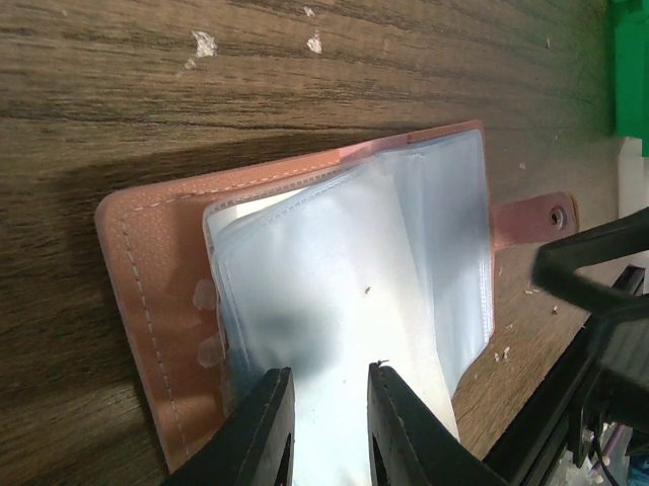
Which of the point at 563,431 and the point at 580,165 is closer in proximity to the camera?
the point at 580,165

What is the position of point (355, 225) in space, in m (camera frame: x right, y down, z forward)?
(0.007, -0.006, 0.109)

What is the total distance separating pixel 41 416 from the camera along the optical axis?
0.224 ft

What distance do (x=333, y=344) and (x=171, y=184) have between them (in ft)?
0.189

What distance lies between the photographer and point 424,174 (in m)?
0.135

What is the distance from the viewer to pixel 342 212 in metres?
0.104

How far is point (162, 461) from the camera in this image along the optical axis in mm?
85

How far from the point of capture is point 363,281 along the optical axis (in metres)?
0.113

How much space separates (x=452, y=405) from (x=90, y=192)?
0.568 feet

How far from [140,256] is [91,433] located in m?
0.035

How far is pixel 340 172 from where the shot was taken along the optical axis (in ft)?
0.343

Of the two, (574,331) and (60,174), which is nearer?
(60,174)

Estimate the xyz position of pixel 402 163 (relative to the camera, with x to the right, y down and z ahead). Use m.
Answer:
(0.023, -0.026, 0.124)

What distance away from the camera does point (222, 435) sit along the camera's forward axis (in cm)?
6.2

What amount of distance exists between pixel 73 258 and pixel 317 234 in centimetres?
5.2

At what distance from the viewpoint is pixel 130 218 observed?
0.236 feet

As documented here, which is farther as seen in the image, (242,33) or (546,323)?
(546,323)

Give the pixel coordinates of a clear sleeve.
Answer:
[345,294]
